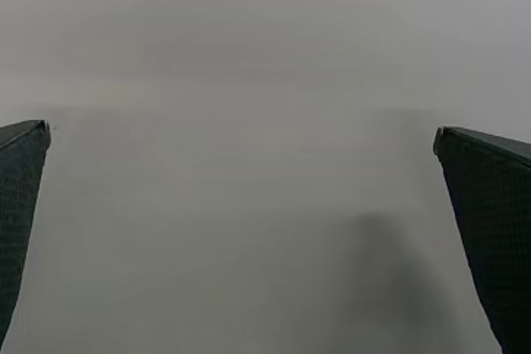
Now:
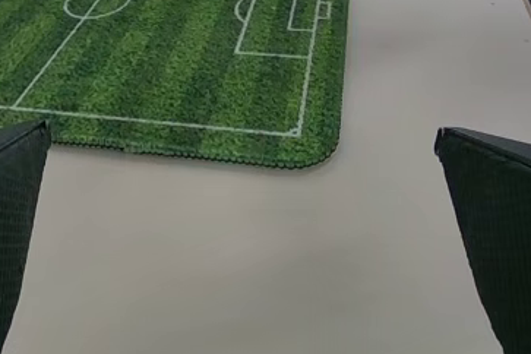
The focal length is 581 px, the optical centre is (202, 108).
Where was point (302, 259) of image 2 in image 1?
out of view
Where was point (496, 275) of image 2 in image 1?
on the gripper
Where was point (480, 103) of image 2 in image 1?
out of view
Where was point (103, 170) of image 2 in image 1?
out of view
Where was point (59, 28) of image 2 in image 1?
out of view
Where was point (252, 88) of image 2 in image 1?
out of view
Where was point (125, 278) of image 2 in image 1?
out of view
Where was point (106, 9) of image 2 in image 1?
out of view
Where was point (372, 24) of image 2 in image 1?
out of view
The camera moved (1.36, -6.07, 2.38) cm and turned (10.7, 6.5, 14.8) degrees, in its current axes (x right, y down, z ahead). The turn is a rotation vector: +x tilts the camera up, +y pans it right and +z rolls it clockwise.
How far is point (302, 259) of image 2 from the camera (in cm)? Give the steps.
Same point in image 1: out of view, so can't triangulate
Estimated depth ≈ 15.3 cm
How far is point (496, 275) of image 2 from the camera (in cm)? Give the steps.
Same point in image 1: it moves with the camera, so can't triangulate
Estimated depth ≈ 8.4 cm
